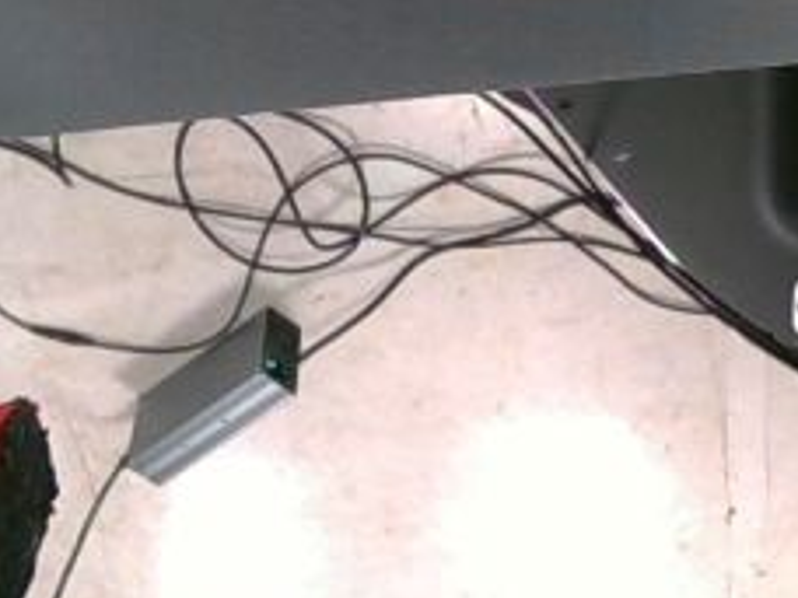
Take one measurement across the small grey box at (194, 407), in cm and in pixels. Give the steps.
Real size ≈ 22.1 cm
Edge pixels: (128, 452), (300, 337)
Size in the image = √((300 - 128)² + (452 - 337)²) = 207 px
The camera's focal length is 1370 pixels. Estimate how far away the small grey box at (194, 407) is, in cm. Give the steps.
Distance = focal length · real size / size in the image = 1370 · 22.1 / 207 = 146.3 cm
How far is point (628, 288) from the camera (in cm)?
147.7
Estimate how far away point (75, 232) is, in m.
1.395
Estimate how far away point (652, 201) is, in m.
0.978
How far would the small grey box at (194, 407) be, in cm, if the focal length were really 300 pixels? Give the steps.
Distance = focal length · real size / size in the image = 300 · 22.1 / 207 = 32.0 cm
